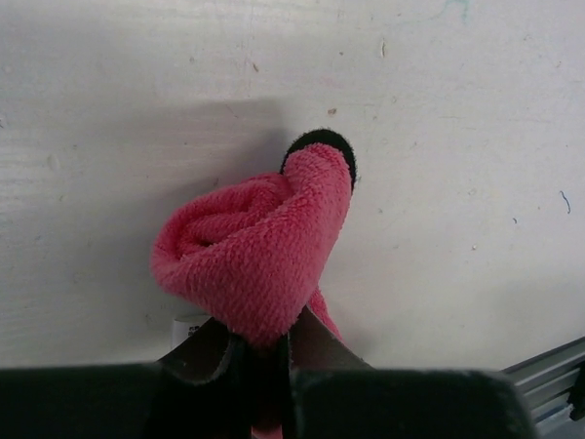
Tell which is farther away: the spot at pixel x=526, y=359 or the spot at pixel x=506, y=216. the spot at pixel x=526, y=359
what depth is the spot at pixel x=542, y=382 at around 0.314 m
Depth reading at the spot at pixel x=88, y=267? around 0.124 m
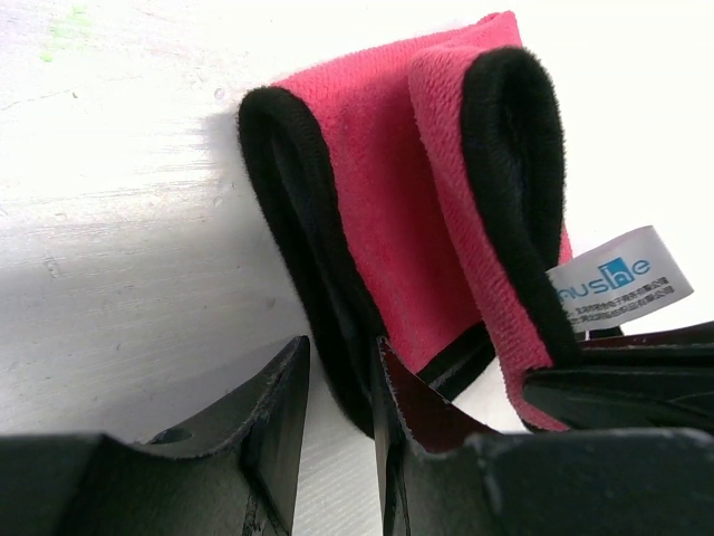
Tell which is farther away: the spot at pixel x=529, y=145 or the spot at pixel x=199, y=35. the spot at pixel x=199, y=35
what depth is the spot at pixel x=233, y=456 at around 0.061 m
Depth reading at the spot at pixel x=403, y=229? around 0.157 m
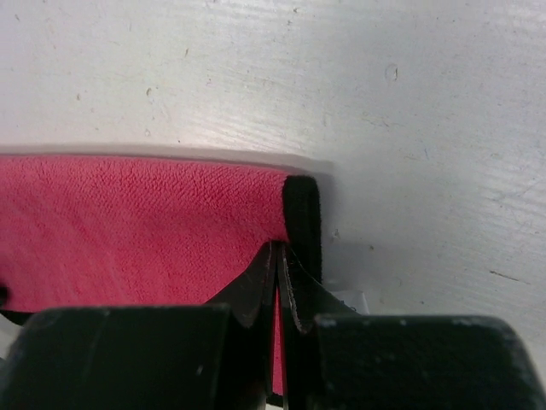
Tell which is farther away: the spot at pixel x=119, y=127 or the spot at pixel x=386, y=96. the spot at pixel x=119, y=127
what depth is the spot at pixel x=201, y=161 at around 0.146 m
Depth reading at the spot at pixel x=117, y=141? around 0.163 m
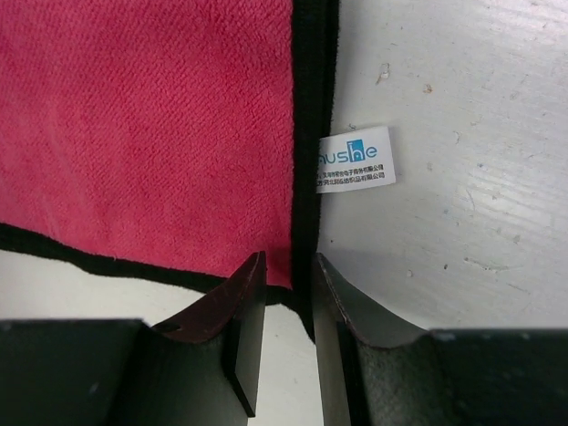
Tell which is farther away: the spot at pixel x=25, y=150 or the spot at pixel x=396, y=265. the spot at pixel x=25, y=150
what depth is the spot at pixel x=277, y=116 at around 0.131 m
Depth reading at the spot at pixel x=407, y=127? around 0.122 m
